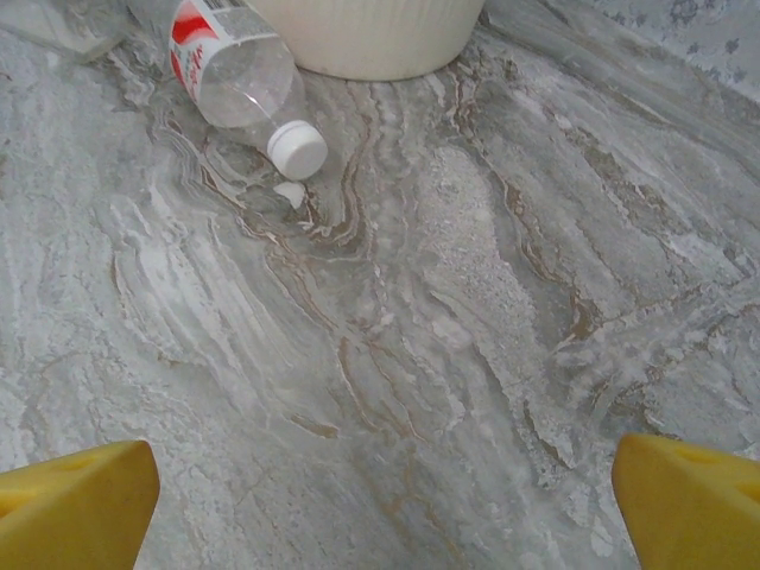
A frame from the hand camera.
(1) Estimate how far the small white scrap at [289, 194] sits to the left or right of the gripper tips. [centimetres]
Solution: I'd say 5.9 cm left.
(2) How far does the hand need to go straight ahead to be even with the small white scrap at [289, 194]? [centimetres]
Solution: About 22.3 cm, forward only.
